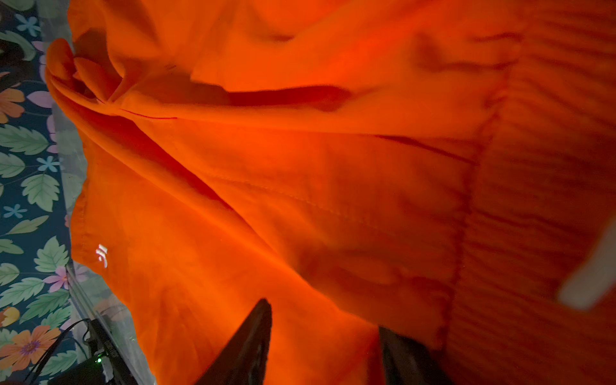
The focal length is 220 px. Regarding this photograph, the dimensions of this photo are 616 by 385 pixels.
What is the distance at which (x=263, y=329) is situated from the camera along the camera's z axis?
0.256ft

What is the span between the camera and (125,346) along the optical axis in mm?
326

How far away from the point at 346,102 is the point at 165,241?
0.166m

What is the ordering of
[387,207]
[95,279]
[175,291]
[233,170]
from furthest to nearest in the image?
[95,279] > [175,291] > [233,170] > [387,207]

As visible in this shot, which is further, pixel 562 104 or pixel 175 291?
pixel 175 291

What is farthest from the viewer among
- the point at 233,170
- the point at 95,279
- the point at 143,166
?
the point at 95,279

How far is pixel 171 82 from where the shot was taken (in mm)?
135

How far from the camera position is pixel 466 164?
6.5 cm

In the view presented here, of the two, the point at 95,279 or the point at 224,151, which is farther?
the point at 95,279

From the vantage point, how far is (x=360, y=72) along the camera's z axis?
0.077 meters

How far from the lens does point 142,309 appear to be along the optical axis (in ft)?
0.637

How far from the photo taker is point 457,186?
67 millimetres

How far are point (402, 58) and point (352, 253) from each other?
6.6 centimetres

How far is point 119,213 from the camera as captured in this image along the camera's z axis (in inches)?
7.62

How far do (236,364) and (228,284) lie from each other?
0.257ft

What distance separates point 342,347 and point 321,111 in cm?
10.0

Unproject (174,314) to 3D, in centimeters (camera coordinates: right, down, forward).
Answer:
(-11.9, 9.7, 17.2)

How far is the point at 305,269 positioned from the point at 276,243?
1.9cm

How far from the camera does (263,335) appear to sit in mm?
79

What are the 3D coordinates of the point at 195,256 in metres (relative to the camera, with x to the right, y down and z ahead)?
(-0.084, 0.044, 0.142)

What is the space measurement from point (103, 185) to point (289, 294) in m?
0.213

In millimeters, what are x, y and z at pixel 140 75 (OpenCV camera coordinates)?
(-128, -72, 150)

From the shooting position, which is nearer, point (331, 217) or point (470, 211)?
point (470, 211)
